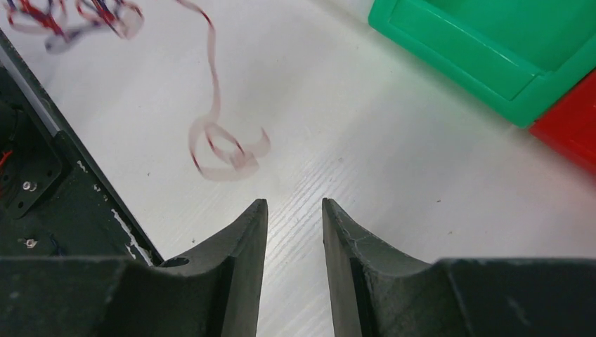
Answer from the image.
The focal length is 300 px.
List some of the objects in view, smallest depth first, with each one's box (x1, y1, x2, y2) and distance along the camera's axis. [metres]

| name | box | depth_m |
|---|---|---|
| red plastic bin | [530, 70, 596, 175] | 0.153 |
| green plastic bin | [369, 0, 596, 127] | 0.160 |
| red string | [175, 0, 271, 181] | 0.240 |

